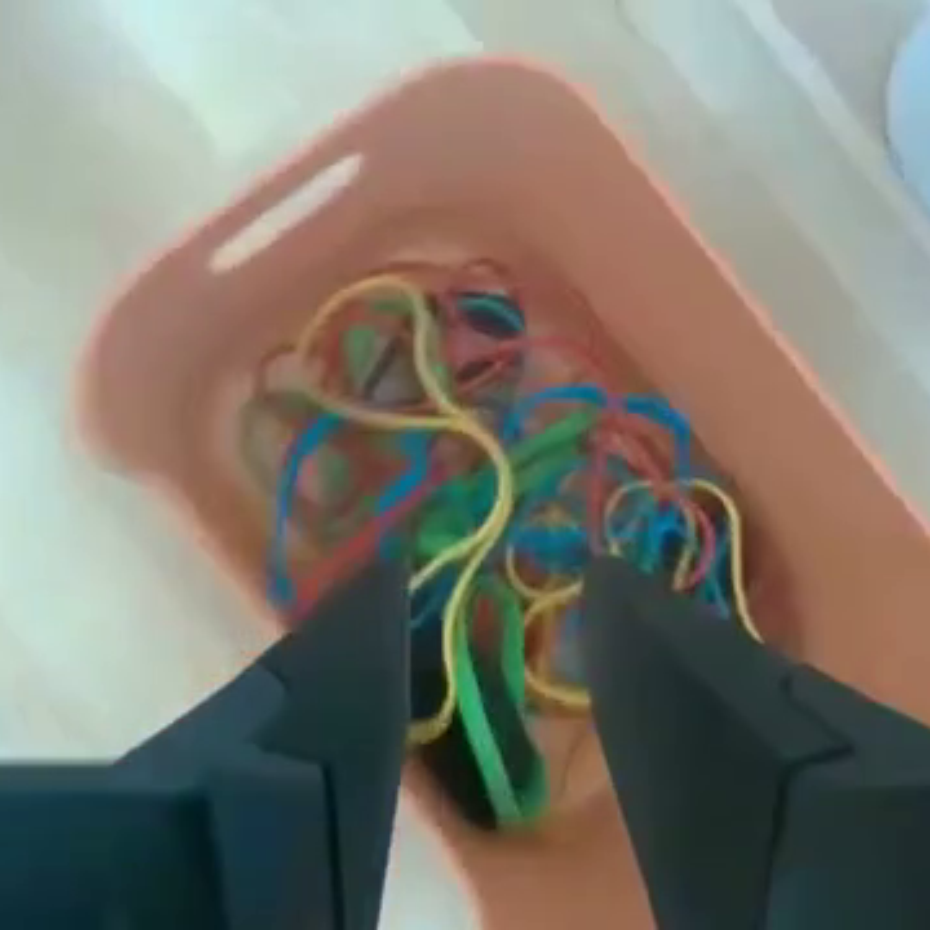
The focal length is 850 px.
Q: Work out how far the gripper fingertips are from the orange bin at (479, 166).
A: 14.8 cm
